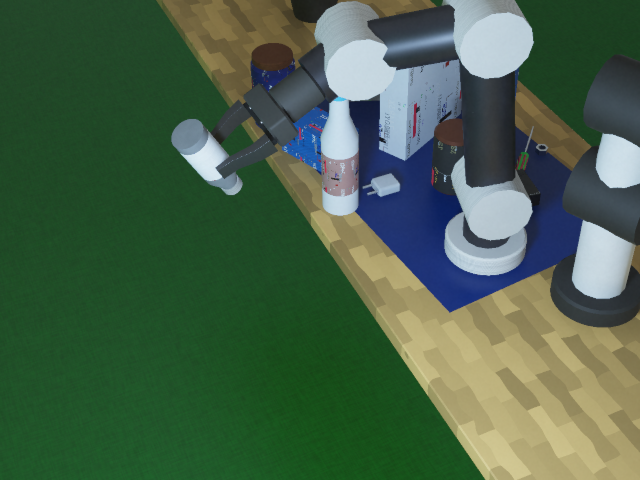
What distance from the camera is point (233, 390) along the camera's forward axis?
2.212m

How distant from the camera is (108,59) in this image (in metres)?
3.225

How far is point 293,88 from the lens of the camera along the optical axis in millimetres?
1383

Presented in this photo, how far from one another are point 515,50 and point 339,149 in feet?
1.216

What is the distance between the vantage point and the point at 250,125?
1874 millimetres

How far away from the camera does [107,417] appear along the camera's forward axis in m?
2.166

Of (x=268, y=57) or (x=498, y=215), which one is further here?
(x=268, y=57)

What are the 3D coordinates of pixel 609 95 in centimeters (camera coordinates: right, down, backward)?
(36.4, -18.2, -128.4)

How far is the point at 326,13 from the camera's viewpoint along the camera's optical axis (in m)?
1.415

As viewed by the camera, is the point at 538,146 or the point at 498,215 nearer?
the point at 498,215

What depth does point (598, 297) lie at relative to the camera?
4.835ft

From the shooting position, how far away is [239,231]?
2.599 m

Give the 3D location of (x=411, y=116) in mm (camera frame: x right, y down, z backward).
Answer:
(155, -209, -1732)

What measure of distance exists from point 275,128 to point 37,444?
3.533ft

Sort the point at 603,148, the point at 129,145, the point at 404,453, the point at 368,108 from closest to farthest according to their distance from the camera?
the point at 603,148
the point at 368,108
the point at 404,453
the point at 129,145

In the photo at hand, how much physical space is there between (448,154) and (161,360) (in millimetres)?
937

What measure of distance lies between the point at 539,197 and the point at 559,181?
79 millimetres

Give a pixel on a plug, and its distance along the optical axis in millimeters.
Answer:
(384, 185), 1704 millimeters
